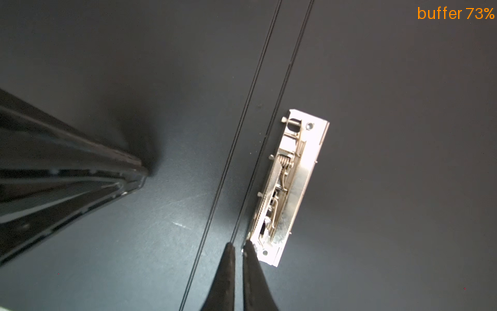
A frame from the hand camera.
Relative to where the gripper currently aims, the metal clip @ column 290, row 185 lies 3.7 cm right and 1.7 cm up.
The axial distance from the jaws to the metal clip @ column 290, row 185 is 3.2 cm.
